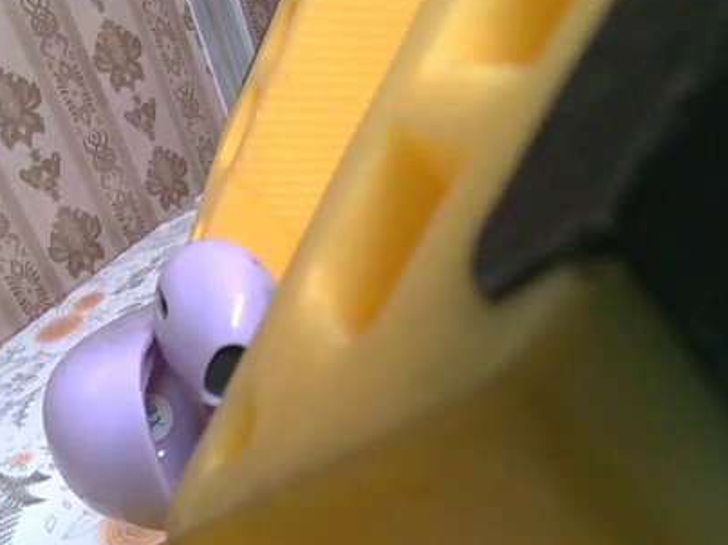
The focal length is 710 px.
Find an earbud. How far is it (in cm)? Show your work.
Location: (214, 291)
Edges: (173, 369), (237, 246)
Apparent size = √((237 − 173)² + (369 − 246)²) = 139 px
Actual size ≈ 1.5 cm
Distance = focal length × actual size / apparent size = 710 × 1.5 / 139 = 7.7 cm
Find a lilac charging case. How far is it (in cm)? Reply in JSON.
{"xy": [132, 394], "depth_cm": 7.5}
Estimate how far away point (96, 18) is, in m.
0.693
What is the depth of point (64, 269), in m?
0.680
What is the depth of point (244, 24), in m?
0.803
